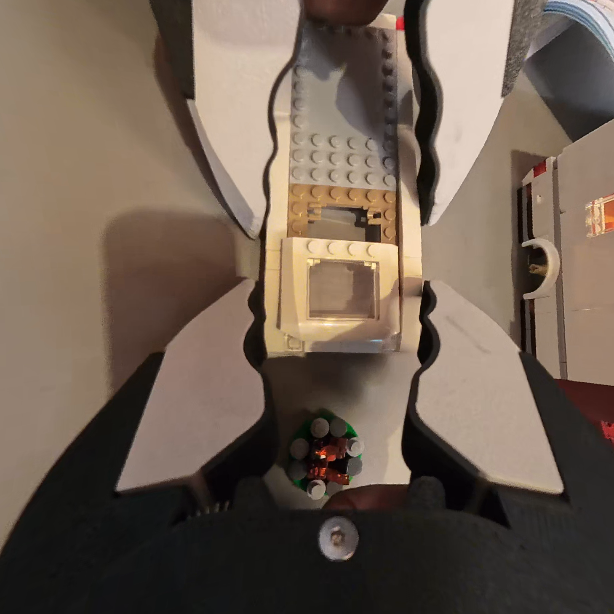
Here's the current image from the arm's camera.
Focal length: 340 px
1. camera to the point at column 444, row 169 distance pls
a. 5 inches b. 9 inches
a
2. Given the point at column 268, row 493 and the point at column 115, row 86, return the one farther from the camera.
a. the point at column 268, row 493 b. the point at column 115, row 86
b
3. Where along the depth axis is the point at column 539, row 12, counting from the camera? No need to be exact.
4 inches
